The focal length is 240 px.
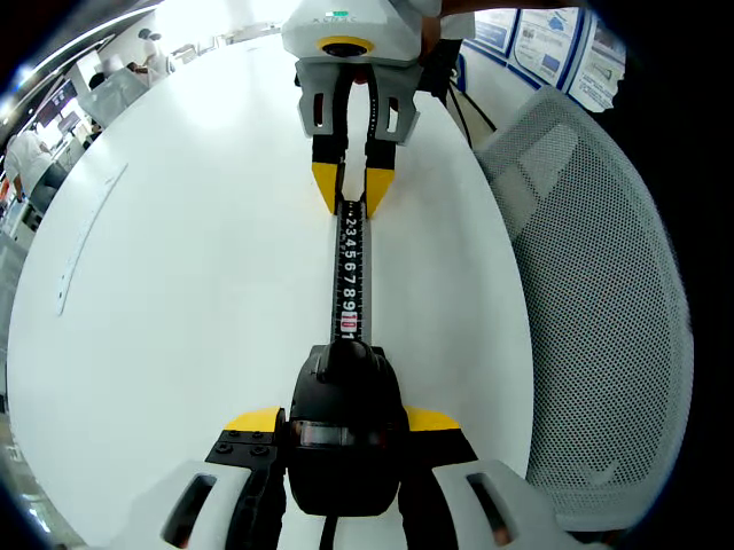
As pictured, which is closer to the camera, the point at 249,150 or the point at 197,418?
the point at 197,418

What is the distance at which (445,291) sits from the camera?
185mm

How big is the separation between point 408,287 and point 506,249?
11.4 cm

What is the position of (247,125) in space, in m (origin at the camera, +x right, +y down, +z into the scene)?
(-0.158, -0.245, 0.274)

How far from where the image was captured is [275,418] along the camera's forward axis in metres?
0.089

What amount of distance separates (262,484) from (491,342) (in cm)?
18.3

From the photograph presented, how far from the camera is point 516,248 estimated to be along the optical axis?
229mm

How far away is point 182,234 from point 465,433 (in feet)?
1.023

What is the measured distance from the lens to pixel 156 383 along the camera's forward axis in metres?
0.149

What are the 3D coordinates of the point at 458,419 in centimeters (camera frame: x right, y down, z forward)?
(7.6, 9.5, 15.0)

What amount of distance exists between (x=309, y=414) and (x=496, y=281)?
0.616ft

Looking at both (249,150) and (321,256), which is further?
(249,150)

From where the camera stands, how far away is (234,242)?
0.648 feet

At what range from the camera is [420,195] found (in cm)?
22.1

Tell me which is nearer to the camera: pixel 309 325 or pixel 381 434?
pixel 381 434

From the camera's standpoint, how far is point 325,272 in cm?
18.9

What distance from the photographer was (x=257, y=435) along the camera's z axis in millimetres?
76
